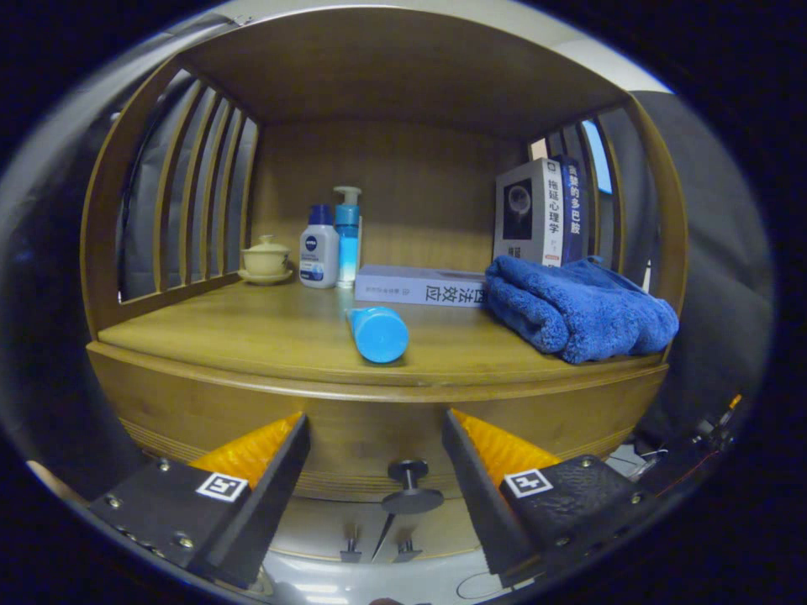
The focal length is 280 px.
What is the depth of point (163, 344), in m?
0.156
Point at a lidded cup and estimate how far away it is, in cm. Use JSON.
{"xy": [265, 259], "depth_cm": 37.8}
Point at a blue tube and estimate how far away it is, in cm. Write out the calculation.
Location: (378, 333)
Endpoints: (353, 340), (407, 327)
Apparent span = √((407 - 353)² + (340 - 327)²) = 56 px
Real span ≈ 3.1 cm
Depth = focal length × real span / apparent span = 280 × 3.1 / 56 = 15.5 cm
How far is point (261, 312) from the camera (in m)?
0.255
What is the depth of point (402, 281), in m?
0.319
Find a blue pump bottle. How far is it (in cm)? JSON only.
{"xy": [347, 231], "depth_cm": 38.8}
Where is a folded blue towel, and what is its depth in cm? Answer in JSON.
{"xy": [578, 307], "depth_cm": 15.6}
